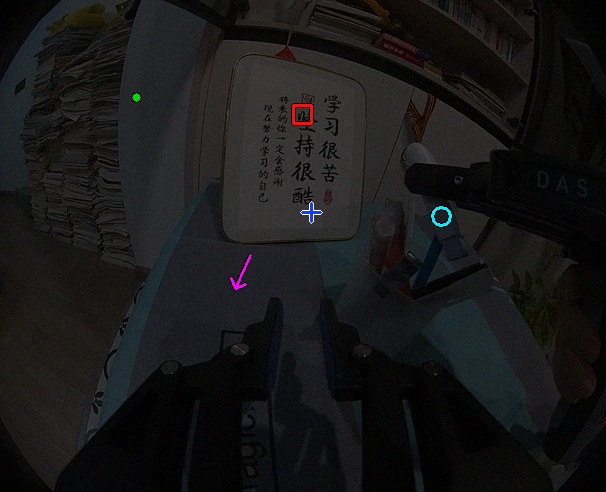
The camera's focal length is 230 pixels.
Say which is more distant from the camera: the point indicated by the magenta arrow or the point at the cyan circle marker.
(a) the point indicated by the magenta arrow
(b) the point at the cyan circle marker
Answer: (a) the point indicated by the magenta arrow
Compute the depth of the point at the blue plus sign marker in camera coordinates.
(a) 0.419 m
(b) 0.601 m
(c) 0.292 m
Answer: (c) 0.292 m
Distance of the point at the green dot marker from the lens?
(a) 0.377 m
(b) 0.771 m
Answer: (a) 0.377 m
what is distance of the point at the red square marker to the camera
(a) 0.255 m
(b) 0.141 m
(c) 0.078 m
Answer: (a) 0.255 m
